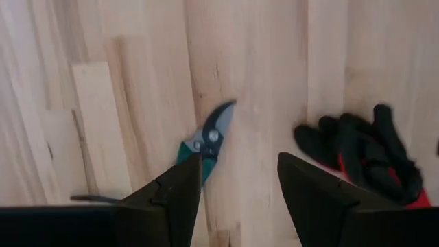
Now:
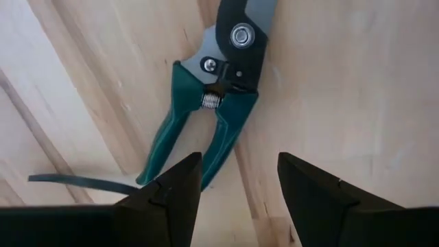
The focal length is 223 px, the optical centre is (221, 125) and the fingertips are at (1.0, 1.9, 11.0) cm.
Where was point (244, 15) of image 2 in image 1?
[215, 127]
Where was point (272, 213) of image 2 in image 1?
[219, 226]
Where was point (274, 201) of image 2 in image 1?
[221, 218]
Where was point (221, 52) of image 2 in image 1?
[203, 141]
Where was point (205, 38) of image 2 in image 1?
[197, 133]
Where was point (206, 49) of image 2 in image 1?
[196, 138]
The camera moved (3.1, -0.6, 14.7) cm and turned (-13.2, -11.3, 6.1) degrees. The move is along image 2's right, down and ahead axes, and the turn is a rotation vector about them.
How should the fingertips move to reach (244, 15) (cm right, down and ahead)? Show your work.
Match in image 1: (215, 127)
Lens distortion: small
Corrected for the turn = (215, 127) rotated by (13.2, 11.3, -6.1) degrees = (257, 73)
Shift in y = 73 - 15 = 58 px
Pixels from centre = 73 - 125 = -52 px
Depth = (focal length × move down - pixels from centre × move ahead) / shift = (223 × (-0.6) - (-52) × 14.7) / 58 = (-133.8 - (-764.4)) / 58 = 630.6 / 58 = 10.9 cm
Right of the camera = (x - centre x) × depth / focal length = (244 - 221) × 10.9 / 223 = 1.1 cm
Down from the camera = (y - centre y) × depth / focal length = (15 - 125) × 10.9 / 223 = -5.4 cm
Offset = (right, down, depth) - fingertips = (1.1, -5.4, 10.9) - (1.0, 1.9, 11.0) = (0.1, -7.3, -0.1) cm
Would the fingertips close on that exact spot? no
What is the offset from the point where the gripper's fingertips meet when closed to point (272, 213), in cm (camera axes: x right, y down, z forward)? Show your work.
Match in image 1: (219, 226)
Lens distortion: small
Corrected for the turn = (219, 226) rotated by (13.2, 11.3, -6.1) degrees = (270, 168)
Shift in y = 168 - 213 = -45 px
Pixels from centre = 168 - 125 = 43 px
Depth = (focal length × move down - pixels from centre × move ahead) / shift = (223 × (-0.6) - 43 × 14.7) / (-45) = (-133.8 - 632.1) / (-45) = -765.9 / (-45) = 17.0 cm
Right of the camera = (x - centre x) × depth / focal length = (272 - 221) × 17.0 / 223 = 3.9 cm
Down from the camera = (y - centre y) × depth / focal length = (213 - 125) × 17.0 / 223 = 6.7 cm
Offset = (right, down, depth) - fingertips = (3.9, 6.7, 17.0) - (1.0, 1.9, 11.0) = (2.9, 4.8, 6.0) cm
Would the fingertips close on that exact spot? no
